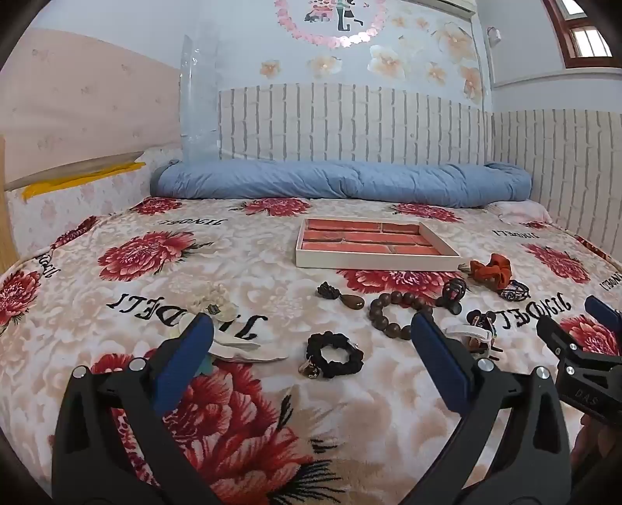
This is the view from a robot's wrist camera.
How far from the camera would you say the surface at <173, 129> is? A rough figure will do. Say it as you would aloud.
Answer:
one hundred eleven centimetres
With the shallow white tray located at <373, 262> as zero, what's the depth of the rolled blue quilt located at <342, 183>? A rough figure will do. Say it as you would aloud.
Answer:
fifty-five centimetres
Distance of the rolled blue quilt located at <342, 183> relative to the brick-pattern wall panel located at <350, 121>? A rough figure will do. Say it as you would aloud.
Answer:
fifty-five centimetres
